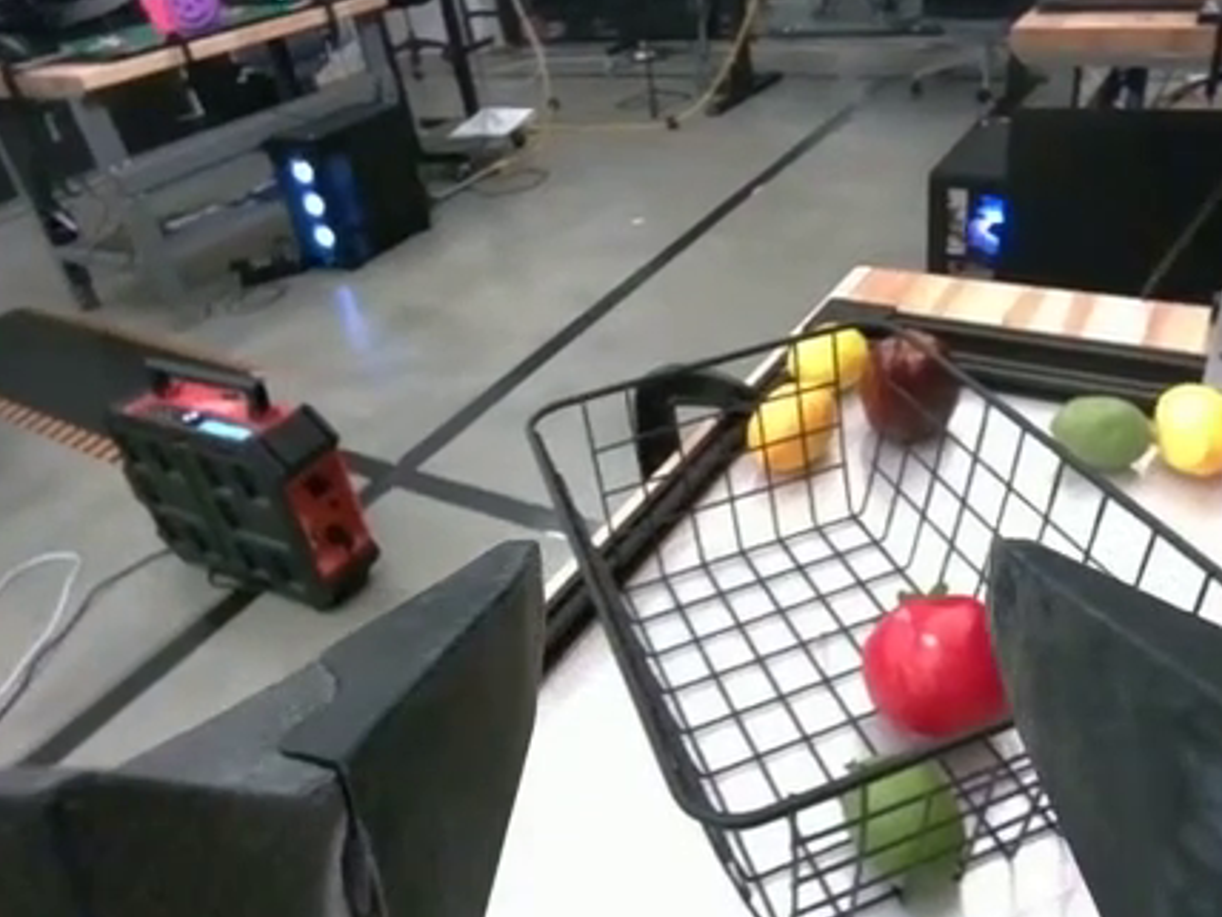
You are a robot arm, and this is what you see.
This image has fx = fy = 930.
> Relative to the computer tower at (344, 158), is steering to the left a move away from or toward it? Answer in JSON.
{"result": "toward"}
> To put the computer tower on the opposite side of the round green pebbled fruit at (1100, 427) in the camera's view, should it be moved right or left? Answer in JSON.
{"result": "right"}
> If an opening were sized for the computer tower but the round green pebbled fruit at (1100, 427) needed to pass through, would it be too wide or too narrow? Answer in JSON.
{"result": "too wide"}
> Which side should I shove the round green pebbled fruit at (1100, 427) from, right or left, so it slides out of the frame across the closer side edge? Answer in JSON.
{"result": "left"}
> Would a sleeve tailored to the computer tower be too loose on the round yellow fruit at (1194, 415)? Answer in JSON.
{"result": "yes"}
